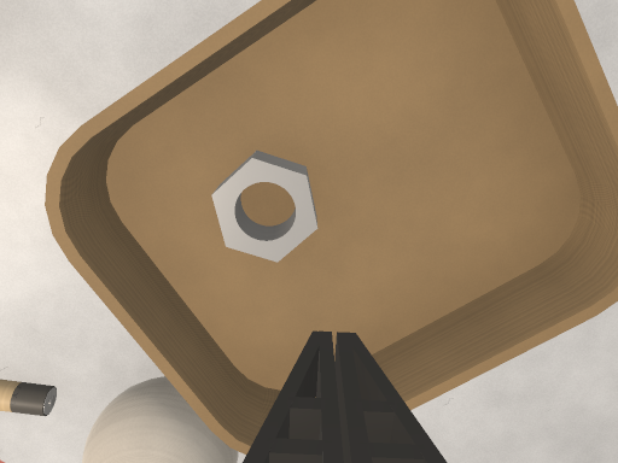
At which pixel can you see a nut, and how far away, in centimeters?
(256, 233), 20.5 centimeters

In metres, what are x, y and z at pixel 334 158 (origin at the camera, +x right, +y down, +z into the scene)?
(0.011, -0.031, 0.209)

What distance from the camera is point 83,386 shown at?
0.807 ft

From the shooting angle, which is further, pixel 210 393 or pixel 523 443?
pixel 523 443

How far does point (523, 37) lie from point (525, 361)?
0.504 feet

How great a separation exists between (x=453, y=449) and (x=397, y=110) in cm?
18.2

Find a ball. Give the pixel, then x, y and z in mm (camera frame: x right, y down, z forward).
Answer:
(153, 429), at (-62, 79, 193)

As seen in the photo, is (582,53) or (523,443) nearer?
(582,53)

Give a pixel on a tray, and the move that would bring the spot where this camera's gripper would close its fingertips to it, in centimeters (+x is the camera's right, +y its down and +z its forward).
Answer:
[404, 182], offset (3.7, -5.0, 10.1)

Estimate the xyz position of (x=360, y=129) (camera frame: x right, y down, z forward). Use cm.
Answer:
(2.2, -4.3, 20.5)

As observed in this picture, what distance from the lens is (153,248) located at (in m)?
0.220

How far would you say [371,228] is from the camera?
21.9 cm

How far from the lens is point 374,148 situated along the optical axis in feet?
0.681

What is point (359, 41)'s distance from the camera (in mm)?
194

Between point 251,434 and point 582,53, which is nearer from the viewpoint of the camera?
point 582,53

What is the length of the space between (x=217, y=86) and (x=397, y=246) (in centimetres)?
10.5

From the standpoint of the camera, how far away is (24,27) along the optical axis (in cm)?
19.4

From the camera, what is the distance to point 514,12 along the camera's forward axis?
181mm

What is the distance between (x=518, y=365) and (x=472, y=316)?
0.050 meters

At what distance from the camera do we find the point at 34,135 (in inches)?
8.16
